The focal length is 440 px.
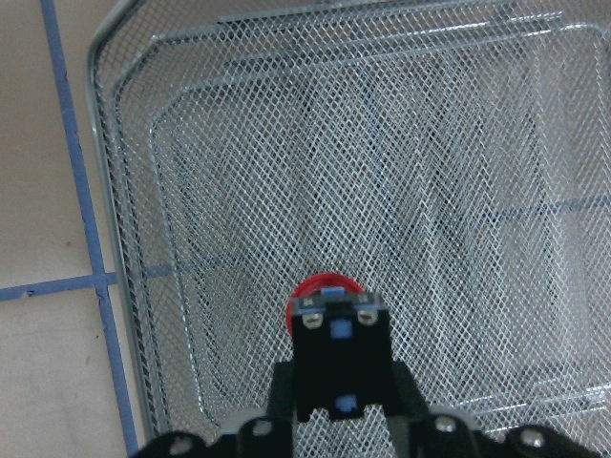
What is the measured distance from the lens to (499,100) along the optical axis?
12.70 inches

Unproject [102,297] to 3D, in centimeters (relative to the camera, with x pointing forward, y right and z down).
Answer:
(36.3, -16.8, 5.6)

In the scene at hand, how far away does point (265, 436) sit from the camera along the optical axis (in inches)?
4.37

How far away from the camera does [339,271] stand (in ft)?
1.10

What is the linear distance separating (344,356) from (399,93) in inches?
9.12

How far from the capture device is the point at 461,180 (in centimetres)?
32.8

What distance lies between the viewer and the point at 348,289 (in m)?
0.26

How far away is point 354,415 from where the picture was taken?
0.13 metres

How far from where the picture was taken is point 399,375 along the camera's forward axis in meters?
0.14

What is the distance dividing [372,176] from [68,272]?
25.6 cm

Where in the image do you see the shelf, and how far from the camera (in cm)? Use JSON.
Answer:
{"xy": [458, 192], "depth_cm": 32.9}

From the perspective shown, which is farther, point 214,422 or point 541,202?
point 214,422

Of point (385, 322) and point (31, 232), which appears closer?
point (385, 322)

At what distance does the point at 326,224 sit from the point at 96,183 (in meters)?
0.19

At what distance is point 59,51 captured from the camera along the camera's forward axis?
0.35m

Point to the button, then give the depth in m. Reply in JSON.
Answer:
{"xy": [335, 334], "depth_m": 0.132}

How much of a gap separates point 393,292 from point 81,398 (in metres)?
0.27

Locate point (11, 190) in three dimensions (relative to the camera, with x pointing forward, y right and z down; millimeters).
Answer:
(353, -236, -31)

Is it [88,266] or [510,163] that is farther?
[88,266]
